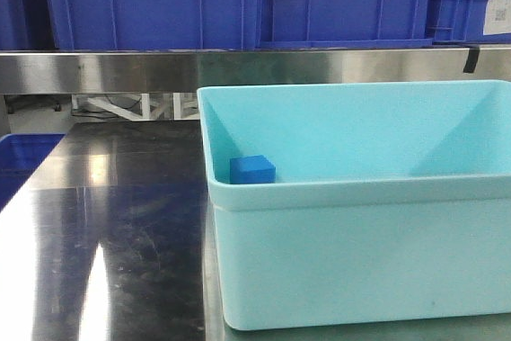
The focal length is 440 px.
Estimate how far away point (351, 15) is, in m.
0.836
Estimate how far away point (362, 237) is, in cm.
24.7
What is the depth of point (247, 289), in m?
0.253
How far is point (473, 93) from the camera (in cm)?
46.7
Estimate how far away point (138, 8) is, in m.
0.704
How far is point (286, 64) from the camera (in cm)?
66.9
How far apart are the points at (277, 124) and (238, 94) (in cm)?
5.1
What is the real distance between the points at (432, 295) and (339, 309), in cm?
5.8
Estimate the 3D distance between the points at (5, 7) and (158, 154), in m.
0.314
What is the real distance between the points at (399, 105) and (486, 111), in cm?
9.7
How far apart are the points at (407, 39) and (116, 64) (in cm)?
55.8
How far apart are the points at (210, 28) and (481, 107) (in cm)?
42.8
